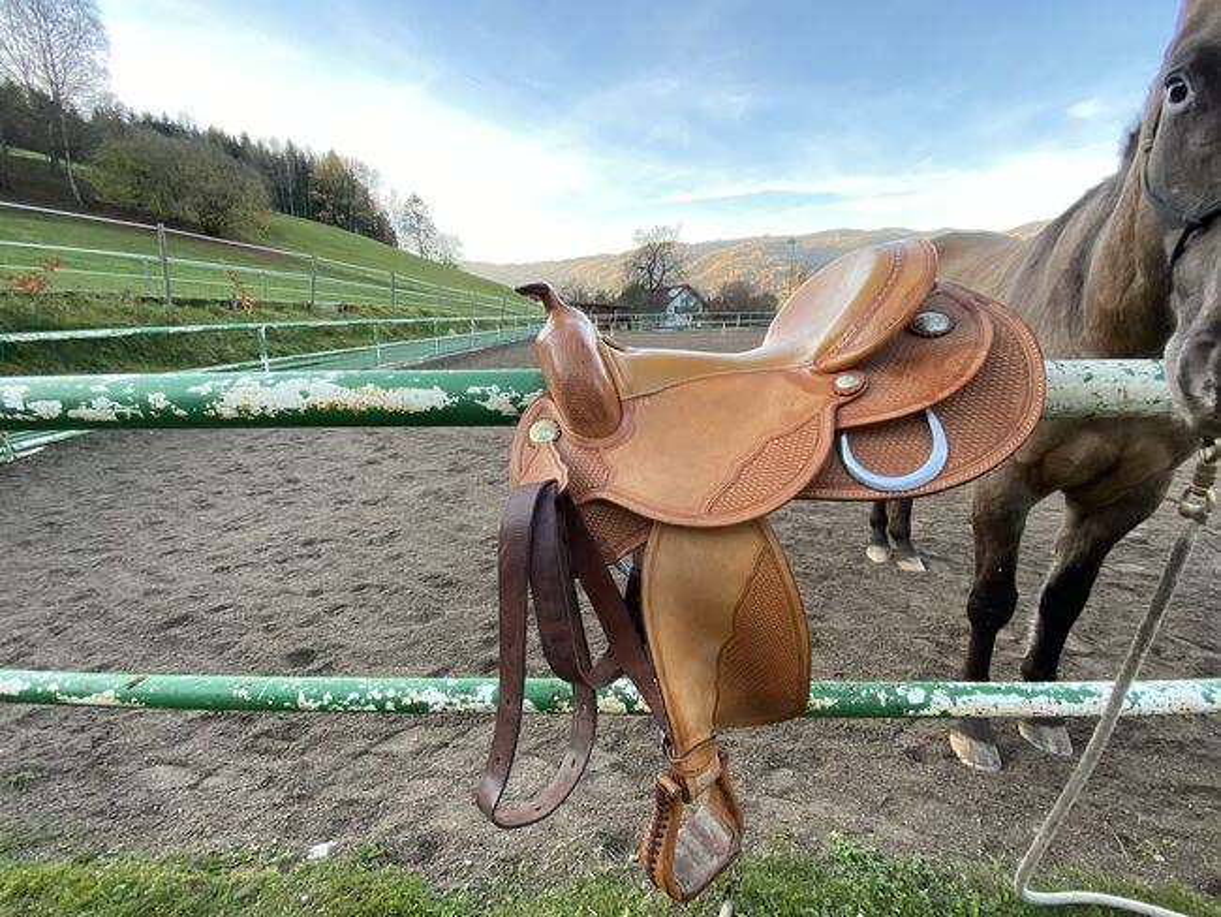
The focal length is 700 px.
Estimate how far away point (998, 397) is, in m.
0.697
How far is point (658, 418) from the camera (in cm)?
71.2
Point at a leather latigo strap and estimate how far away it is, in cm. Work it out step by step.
Pixel: (562, 636)
Opposite edges: (540, 820), (555, 485)
Size in pixels = √((555 - 540)² + (820 - 485)²) = 335 px
Real size ≈ 30.8 cm
Distance from the camera = focal length · real size / size in pixels = 700 · 30.8 / 335 = 64.4 cm
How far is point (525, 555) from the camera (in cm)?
61.9
